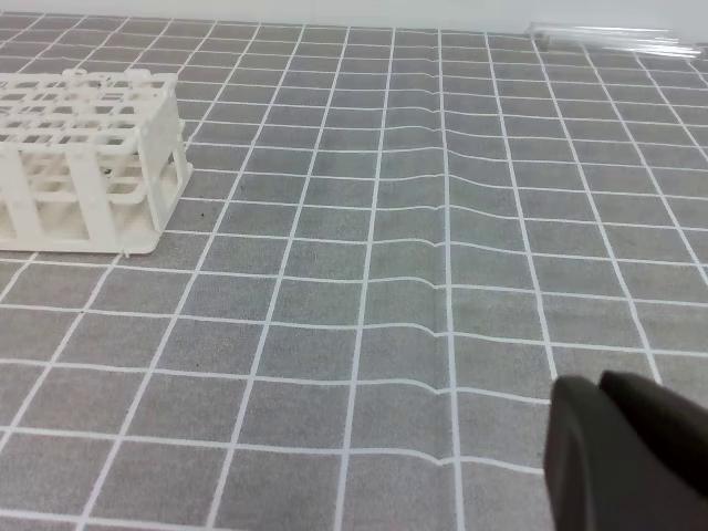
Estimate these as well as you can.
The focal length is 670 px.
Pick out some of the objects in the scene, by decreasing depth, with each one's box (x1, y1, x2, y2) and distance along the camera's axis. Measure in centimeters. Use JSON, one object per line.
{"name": "clear plastic object", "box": [528, 23, 702, 59], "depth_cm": 67.3}
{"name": "clear plastic object", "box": [0, 70, 191, 253], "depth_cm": 34.7}

